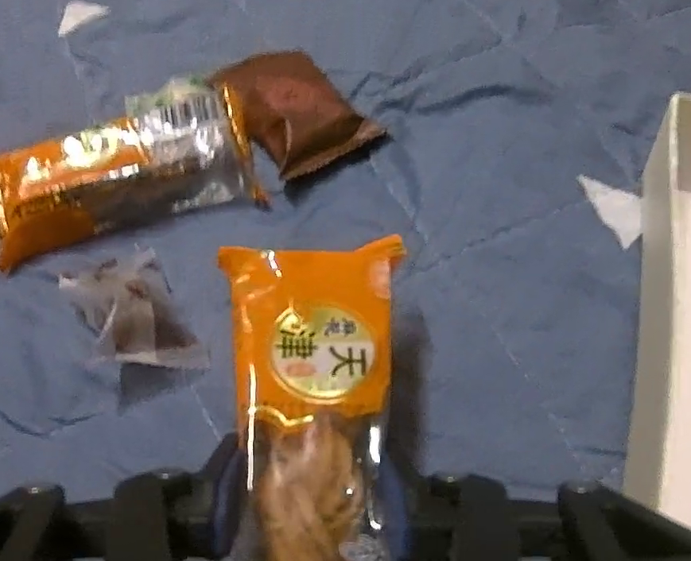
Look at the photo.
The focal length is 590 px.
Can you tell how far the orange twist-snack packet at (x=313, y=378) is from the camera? About 14.0 centimeters.
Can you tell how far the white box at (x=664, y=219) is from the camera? About 19.1 centimeters.
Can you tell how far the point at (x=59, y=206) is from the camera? About 23.2 centimeters.
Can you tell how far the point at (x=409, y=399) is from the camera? About 20.2 centimeters.
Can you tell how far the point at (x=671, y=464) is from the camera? About 17.6 centimeters.
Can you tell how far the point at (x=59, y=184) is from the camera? About 22.9 centimeters.
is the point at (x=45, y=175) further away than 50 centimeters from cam No.
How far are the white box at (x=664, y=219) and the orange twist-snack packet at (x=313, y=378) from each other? About 14.1 centimeters.
